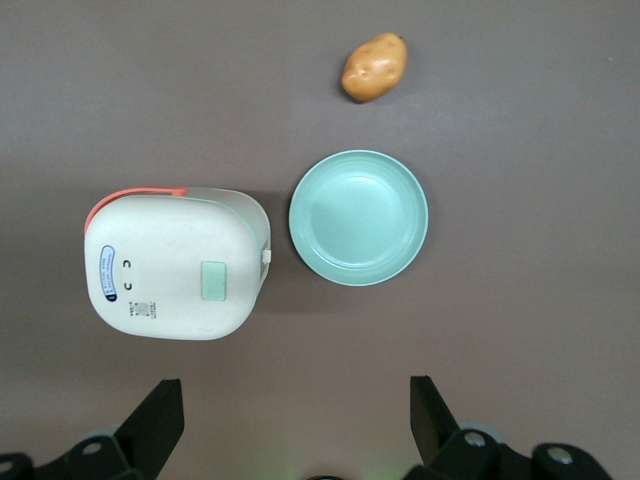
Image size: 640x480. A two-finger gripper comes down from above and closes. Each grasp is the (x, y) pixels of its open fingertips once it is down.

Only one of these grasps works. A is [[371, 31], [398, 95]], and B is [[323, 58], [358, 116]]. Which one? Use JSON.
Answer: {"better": "A", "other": "slips"}

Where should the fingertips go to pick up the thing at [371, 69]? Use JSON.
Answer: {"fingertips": [[357, 40], [391, 99]]}

